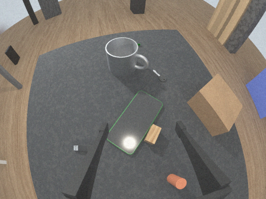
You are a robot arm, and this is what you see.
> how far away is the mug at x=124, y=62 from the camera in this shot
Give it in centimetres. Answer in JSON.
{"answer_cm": 27.8}
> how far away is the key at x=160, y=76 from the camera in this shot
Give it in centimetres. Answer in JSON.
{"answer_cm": 33.3}
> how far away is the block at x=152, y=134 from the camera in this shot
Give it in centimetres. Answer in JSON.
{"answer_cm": 24.0}
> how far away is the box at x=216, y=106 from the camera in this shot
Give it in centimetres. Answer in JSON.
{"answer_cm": 22.7}
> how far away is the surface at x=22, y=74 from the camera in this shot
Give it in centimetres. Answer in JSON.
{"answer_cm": 106.3}
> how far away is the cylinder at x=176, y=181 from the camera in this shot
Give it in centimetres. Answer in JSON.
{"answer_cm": 17.3}
